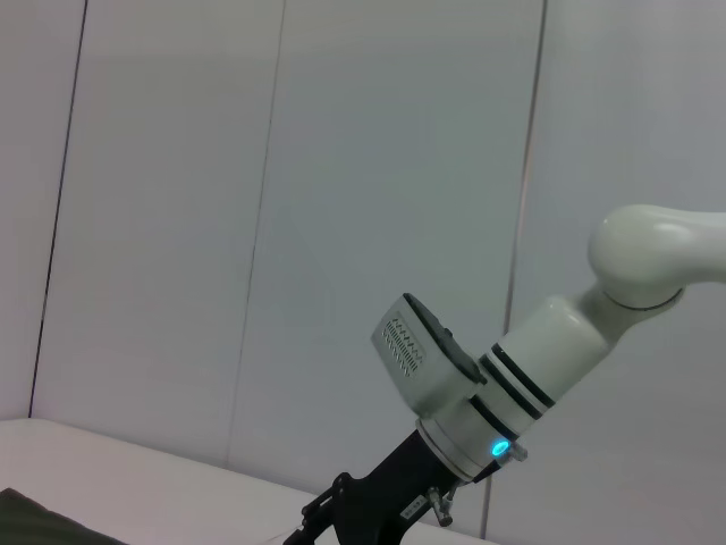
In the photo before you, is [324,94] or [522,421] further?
[324,94]

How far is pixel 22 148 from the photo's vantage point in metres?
1.06

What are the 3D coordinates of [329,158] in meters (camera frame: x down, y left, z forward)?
(-0.161, 0.035, 0.940)

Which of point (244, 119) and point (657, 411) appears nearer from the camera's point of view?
point (657, 411)

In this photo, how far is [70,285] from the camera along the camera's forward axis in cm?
110.9

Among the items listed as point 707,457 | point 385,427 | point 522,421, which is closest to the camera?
point 522,421

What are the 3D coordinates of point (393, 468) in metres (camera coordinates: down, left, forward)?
(0.134, -0.027, 0.485)

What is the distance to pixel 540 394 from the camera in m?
0.46

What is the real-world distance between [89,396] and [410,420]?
1.731ft

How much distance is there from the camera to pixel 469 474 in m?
0.46

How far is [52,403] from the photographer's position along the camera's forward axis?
1109 mm

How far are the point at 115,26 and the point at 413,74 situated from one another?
1.706 feet

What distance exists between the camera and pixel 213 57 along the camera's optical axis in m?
1.03

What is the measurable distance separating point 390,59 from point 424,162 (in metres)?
0.15

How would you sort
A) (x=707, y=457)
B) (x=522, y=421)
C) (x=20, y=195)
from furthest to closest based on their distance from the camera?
1. (x=20, y=195)
2. (x=707, y=457)
3. (x=522, y=421)

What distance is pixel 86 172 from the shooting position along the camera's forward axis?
1111 millimetres

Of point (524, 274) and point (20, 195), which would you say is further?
point (20, 195)

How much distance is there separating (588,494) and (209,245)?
0.60m

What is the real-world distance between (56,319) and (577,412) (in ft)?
2.64

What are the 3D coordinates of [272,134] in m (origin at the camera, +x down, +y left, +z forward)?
(-0.201, 0.116, 0.979)

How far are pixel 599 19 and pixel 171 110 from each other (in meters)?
0.61

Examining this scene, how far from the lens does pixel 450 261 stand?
860 mm

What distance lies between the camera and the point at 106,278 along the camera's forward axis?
3.557 ft
